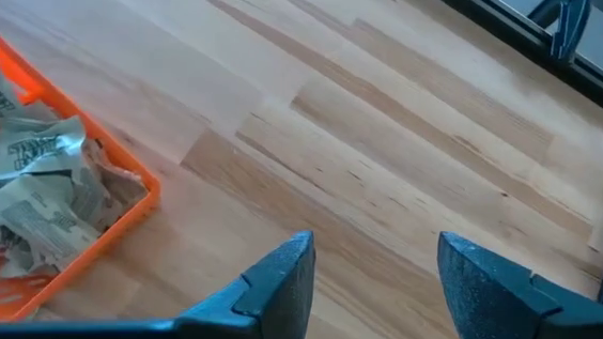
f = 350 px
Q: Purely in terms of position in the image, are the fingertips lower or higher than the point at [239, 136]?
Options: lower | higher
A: lower
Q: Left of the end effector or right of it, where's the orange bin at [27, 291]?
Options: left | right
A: left
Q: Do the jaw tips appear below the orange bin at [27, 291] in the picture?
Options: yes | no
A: no
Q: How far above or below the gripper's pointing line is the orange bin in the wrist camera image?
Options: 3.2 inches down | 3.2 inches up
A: 3.2 inches down
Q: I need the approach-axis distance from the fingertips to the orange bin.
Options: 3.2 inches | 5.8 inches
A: 3.2 inches
